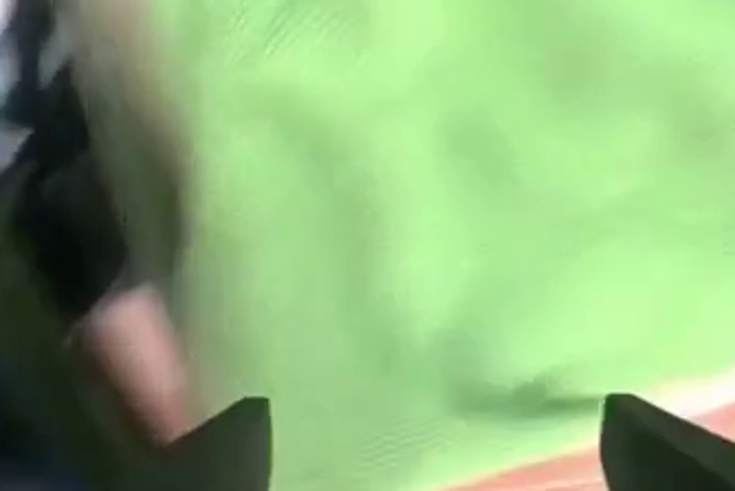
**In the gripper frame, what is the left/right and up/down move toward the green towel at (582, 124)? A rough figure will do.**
5 cm to the right / 3 cm up.

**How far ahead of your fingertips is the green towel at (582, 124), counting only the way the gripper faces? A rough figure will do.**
13 cm.

